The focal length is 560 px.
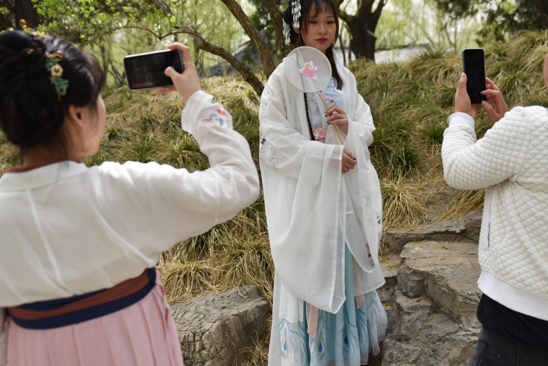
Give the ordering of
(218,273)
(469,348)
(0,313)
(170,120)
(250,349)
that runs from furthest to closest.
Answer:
(170,120) > (218,273) > (250,349) > (469,348) > (0,313)

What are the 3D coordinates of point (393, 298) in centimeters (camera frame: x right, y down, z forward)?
(71, 68, 328)

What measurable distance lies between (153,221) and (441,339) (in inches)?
75.2

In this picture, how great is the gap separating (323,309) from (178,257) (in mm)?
1869

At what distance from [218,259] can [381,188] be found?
1407mm

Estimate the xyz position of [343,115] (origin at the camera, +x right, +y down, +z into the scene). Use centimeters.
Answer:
(33, -32, 266)

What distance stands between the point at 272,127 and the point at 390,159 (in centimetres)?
228

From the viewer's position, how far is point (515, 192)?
1.36m

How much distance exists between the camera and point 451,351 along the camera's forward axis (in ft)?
8.52

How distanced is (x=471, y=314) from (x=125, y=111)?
18.4ft

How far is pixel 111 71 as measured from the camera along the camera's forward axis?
48.5 ft

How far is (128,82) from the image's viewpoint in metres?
1.51

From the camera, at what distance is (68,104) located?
1.20 m

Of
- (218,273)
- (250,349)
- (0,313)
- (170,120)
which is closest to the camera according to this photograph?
(0,313)

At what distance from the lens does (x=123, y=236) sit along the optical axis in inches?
48.0

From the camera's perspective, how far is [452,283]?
9.26 ft

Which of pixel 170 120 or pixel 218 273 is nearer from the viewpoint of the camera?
pixel 218 273

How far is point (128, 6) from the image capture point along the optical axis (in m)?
9.21

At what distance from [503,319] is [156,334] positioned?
86 centimetres

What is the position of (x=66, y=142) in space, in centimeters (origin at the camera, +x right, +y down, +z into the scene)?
(-44, -9, 123)

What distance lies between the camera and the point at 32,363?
1.27 meters

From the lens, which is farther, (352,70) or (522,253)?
(352,70)

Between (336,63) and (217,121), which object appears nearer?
(217,121)
